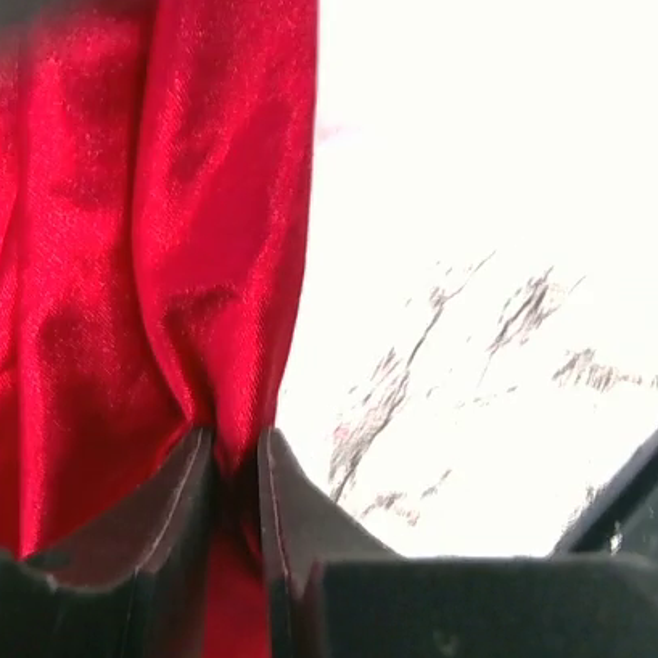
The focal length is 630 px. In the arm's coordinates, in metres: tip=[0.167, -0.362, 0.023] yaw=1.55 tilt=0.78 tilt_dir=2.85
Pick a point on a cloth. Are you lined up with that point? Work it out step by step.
Cloth: pixel (24, 259)
Going straight down, the gripper lands at: (236, 442)
Error right in the image: about -0.045 m
Error up in the image: about 0.042 m
Image right, in the arm's axes = (cos(yaw), sin(yaw)) = (cos(1.55), sin(1.55)) = (0.021, 1.000)
Image up, in the arm's axes = (-sin(yaw), cos(yaw)) = (-1.000, 0.021)
Move = error right * image right + error up * image up = -0.045 * (0.021, 1.000) + 0.042 * (-1.000, 0.021) = (-0.043, -0.044) m
New position = tip + move = (0.167, -0.362) + (-0.043, -0.044) = (0.124, -0.406) m
Distance to move = sqrt((-0.043)^2 + (-0.044)^2) = 0.062 m
Lined up (within 0.02 m)? 0.062 >= 0.02, so no
